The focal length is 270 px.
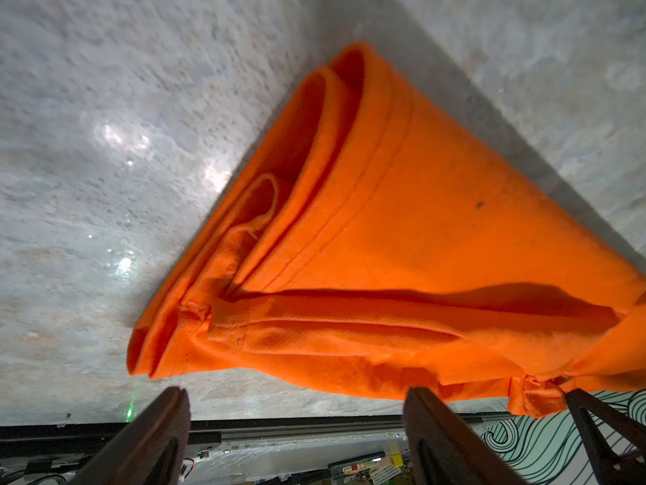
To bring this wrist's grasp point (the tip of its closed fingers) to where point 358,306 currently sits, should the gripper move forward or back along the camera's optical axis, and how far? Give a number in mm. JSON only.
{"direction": "forward", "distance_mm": 32}

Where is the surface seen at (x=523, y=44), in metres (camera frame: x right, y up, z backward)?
(0.053, 0.050, -0.079)

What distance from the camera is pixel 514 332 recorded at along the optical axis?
16.2 centimetres

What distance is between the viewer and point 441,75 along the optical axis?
79 millimetres

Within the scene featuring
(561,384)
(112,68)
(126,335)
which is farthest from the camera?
(561,384)

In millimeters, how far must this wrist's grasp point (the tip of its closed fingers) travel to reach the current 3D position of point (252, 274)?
44

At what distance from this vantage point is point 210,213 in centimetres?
9.0

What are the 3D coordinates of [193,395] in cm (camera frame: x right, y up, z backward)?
(-10.2, -11.2, -20.2)

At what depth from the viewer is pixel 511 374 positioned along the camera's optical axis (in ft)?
0.860

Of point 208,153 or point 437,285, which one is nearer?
point 208,153

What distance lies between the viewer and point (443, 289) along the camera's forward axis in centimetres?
13.7

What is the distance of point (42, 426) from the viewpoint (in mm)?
187

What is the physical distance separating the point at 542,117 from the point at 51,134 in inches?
5.73

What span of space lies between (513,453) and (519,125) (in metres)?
0.924

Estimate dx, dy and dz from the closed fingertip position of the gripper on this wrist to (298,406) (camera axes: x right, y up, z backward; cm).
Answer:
(-1.7, -10.7, -18.4)

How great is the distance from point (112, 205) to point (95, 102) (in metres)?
0.030

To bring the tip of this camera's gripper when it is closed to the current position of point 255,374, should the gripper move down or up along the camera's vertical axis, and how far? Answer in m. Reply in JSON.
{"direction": "down", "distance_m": 0.040}

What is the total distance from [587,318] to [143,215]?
25.7 cm

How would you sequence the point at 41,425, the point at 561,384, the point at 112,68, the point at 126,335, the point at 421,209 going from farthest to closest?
the point at 561,384, the point at 41,425, the point at 126,335, the point at 421,209, the point at 112,68

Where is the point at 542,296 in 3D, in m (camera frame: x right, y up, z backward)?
(0.127, -0.030, -0.172)

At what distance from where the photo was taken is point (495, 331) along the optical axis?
156 millimetres

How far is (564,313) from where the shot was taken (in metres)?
0.186

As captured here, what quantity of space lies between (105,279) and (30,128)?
5.7 centimetres

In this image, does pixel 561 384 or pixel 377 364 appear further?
pixel 561 384

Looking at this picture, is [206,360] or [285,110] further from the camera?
[206,360]

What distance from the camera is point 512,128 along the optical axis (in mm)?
98

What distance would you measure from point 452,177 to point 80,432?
315mm
